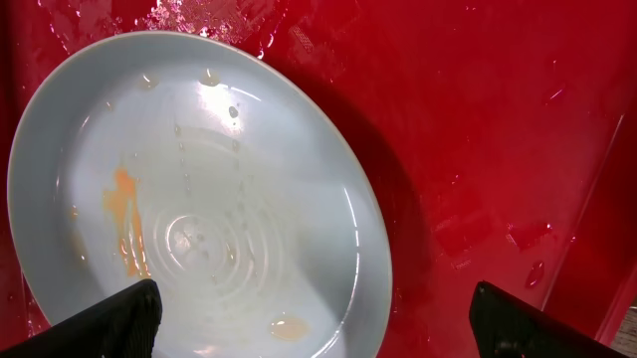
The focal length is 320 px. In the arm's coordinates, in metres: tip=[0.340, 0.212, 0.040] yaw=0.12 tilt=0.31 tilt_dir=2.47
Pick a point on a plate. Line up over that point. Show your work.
Plate: pixel (189, 184)
Spot straight below the gripper: (338, 238)
Gap right in the image ≈ -0.070 m
Gap up in the image ≈ 0.019 m
Image right, in the arm's axes = (cos(yaw), sin(yaw)) = (cos(0.12), sin(0.12)) = (0.993, 0.120)
Image up, in the arm's axes = (-sin(yaw), cos(yaw)) = (-0.120, 0.993)
Move = gap right · image right + gap up · image up = -0.070 · (0.993, 0.120) + 0.019 · (-0.120, 0.993) = (-0.072, 0.010) m
Goal = tip + move = (0.340, 0.212) + (-0.072, 0.010) = (0.268, 0.222) m
Distance to move = √((-0.072)² + 0.010²) = 0.073 m
Lined up already (within 0.02 m)? 0.073 ≥ 0.02, so no
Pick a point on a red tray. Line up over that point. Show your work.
Red tray: pixel (472, 90)
Spot straight below the gripper: (338, 238)
Gap right in the image ≈ 0.048 m
Gap up in the image ≈ 0.061 m
Image right, in the arm's axes = (cos(yaw), sin(yaw)) = (cos(0.12), sin(0.12)) = (0.993, 0.120)
Image up, in the arm's axes = (-sin(yaw), cos(yaw)) = (-0.120, 0.993)
Move = gap right · image right + gap up · image up = 0.048 · (0.993, 0.120) + 0.061 · (-0.120, 0.993) = (0.040, 0.066) m
Goal = tip + move = (0.340, 0.212) + (0.040, 0.066) = (0.380, 0.278) m
Distance to move = √(0.040² + 0.066²) = 0.077 m
Lined up already (within 0.02 m)? 0.077 ≥ 0.02, so no
